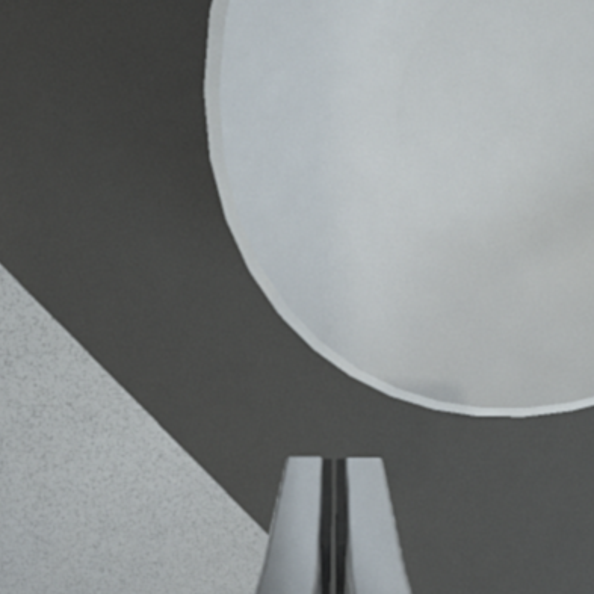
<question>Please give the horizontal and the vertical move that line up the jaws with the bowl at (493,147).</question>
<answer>The planar move that aligns the end effector with the bowl is 1.8 inches to the right and 2.3 inches up.</answer>
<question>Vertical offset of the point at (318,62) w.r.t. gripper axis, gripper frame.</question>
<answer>The end-effector-frame vertical offset from the gripper line to the point at (318,62) comes out to 3.2 inches up.</answer>
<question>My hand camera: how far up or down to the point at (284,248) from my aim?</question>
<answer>In the eye-in-hand camera, the up/down gap between the gripper's aim and the point at (284,248) is 1.5 inches up.</answer>
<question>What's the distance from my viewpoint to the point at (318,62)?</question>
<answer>The picture puts the point at (318,62) at a depth of 5.2 inches.</answer>
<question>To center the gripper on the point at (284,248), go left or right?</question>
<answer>To bring the tool in line with the point at (284,248), nudge it left.</answer>
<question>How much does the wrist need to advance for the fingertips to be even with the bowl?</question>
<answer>Moving straight along its axis, the tool tip reaches the level of the bowl after 3.1 inches.</answer>
